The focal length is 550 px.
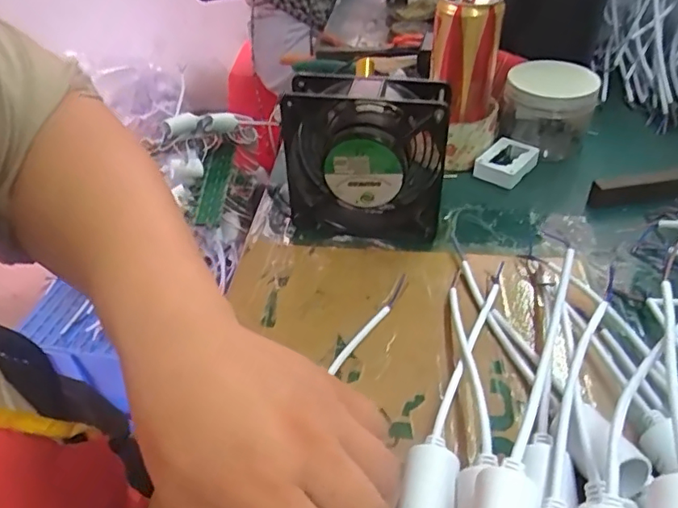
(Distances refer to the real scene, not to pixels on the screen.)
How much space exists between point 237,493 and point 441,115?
0.876 feet

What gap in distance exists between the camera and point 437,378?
0.339 metres

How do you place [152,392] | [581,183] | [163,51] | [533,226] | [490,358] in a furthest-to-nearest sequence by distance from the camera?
1. [163,51]
2. [581,183]
3. [533,226]
4. [490,358]
5. [152,392]

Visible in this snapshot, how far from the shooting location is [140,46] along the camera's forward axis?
2.009 metres

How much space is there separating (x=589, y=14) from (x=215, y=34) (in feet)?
4.614

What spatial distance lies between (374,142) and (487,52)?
15.6 cm

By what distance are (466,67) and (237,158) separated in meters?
0.486

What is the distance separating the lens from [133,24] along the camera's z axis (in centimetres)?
195.5

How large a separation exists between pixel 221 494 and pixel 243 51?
1.350 m

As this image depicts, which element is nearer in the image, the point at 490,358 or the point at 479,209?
the point at 490,358

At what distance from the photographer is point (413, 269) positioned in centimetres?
42.2

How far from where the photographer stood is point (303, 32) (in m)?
1.237

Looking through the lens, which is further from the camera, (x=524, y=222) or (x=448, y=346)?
(x=524, y=222)

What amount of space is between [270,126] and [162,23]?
127.5 centimetres

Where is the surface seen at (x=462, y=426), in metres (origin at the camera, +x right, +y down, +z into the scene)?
(0.070, 0.098, 0.317)

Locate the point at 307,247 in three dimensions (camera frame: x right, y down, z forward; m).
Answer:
(-0.025, -0.005, 0.447)

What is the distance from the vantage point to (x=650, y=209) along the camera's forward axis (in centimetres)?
46.0

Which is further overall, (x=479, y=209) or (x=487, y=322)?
(x=479, y=209)

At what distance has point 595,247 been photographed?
0.441 meters

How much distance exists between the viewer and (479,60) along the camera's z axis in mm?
484

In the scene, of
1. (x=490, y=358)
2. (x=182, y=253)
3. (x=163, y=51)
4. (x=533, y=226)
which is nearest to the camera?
(x=182, y=253)

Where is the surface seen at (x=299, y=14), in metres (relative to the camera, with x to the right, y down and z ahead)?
(-0.089, -0.534, 1.237)

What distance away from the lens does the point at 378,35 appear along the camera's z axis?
815 millimetres
